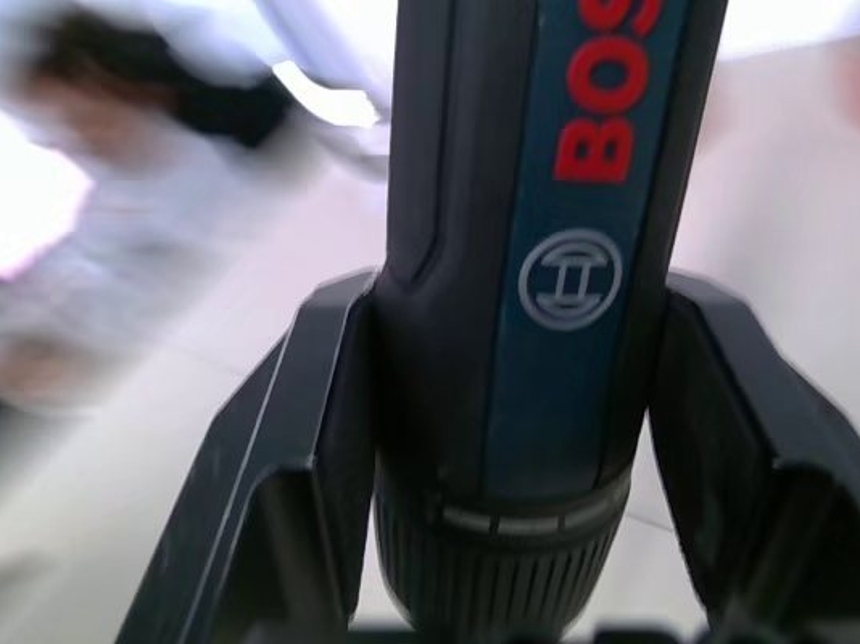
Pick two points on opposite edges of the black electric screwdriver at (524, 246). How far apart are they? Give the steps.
True size ≈ 3.2 cm
Edges: (388, 235), (667, 258)
Apparent size = √((667 - 388)² + (258 - 235)²) = 280 px
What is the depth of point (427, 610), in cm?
8.7
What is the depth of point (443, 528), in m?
0.08
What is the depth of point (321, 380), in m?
0.06
